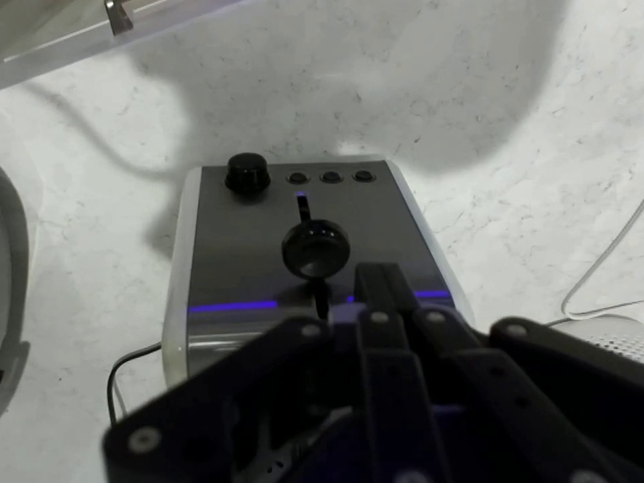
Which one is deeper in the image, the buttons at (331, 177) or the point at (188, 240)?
the buttons at (331, 177)
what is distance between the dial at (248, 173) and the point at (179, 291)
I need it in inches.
about 3.7 in
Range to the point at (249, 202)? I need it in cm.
about 30.1 cm
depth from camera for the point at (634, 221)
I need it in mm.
about 462 mm
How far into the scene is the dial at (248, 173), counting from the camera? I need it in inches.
about 11.8 in
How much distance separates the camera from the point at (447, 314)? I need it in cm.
about 13.1 cm
